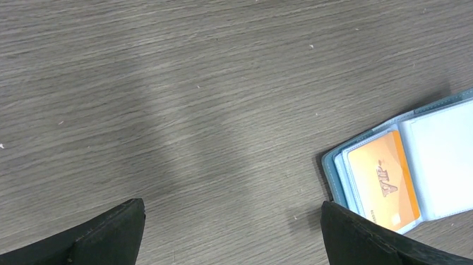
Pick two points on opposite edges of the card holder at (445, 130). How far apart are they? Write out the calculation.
Physical span: about 9.9 cm
Opposite edges: (399, 115), (434, 218)
Span in pixels = sqrt((434 - 399)^2 + (218 - 115)^2) = 109 px
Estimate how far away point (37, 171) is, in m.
0.19
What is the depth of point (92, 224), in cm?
10.8
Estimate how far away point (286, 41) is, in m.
0.23
